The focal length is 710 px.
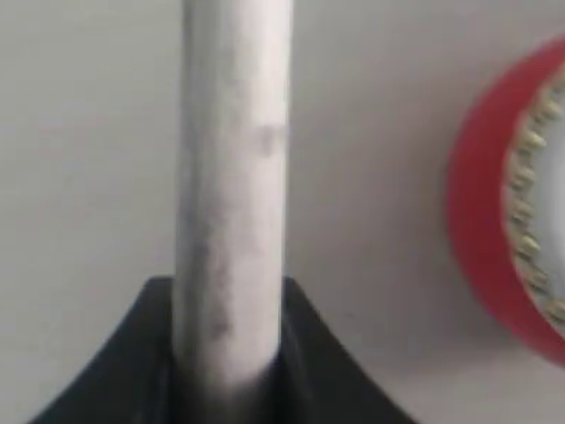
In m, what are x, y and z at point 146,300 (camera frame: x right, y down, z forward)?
(-0.020, 0.013, 0.106)

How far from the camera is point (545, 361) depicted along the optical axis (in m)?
0.339

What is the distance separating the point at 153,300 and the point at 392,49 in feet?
0.860

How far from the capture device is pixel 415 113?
0.340 m

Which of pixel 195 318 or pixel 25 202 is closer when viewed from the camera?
pixel 195 318

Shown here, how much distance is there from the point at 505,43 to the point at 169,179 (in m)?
0.172

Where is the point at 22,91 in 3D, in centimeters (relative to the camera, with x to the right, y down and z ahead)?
(-13.1, -6.0, 34.5)

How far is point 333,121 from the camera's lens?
0.341m

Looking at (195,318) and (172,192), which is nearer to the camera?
(195,318)

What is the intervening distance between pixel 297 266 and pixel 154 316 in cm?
24.4

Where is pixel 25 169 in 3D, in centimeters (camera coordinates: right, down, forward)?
(-12.8, -2.1, 34.5)

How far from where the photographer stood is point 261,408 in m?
0.088

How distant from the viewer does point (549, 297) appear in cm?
25.3

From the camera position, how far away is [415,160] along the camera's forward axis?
0.340 meters

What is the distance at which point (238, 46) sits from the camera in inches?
2.95

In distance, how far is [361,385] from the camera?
8.7cm

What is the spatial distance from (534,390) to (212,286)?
0.293 m

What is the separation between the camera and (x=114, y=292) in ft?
1.129

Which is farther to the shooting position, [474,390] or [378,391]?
[474,390]

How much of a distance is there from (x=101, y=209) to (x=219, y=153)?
27.9 cm
